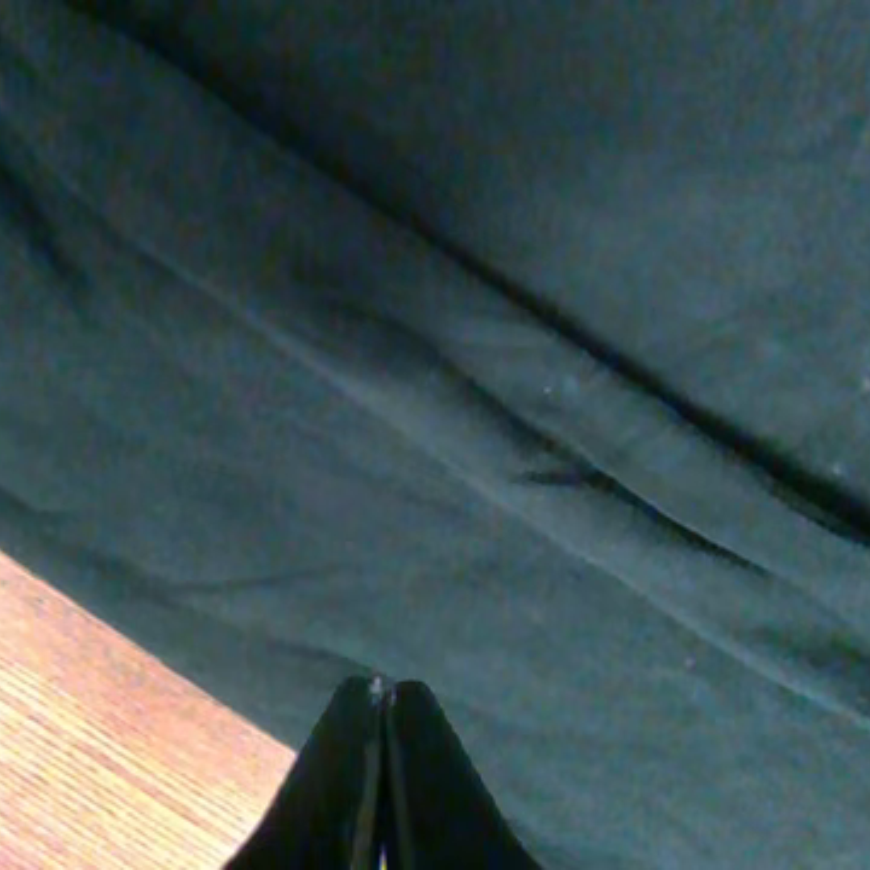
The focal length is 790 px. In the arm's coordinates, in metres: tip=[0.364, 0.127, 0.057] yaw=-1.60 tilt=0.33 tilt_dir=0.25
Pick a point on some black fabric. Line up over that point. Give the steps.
Black fabric: at (535, 354)
Where the gripper would land: (411, 567)
Offset right in the picture ~ 0.024 m
Offset up in the picture ~ 0.044 m
Picture right, in the arm's axes = (cos(yaw), sin(yaw)) = (cos(-1.60), sin(-1.60)) = (-0.029, -1.000)
Picture up, in the arm's axes = (-sin(yaw), cos(yaw)) = (1.000, -0.029)
Move = offset right * picture right + offset up * picture up = 0.024 * (-0.029, -1.000) + 0.044 * (1.000, -0.029) = (0.043, -0.025) m
Goal = tip + move = (0.364, 0.127) + (0.043, -0.025) = (0.407, 0.102) m
Length of the move = sqrt(0.043**2 + (-0.025)**2) = 0.050 m
Lined up before moving (within 0.02 m)? 0.050 >= 0.02, so no
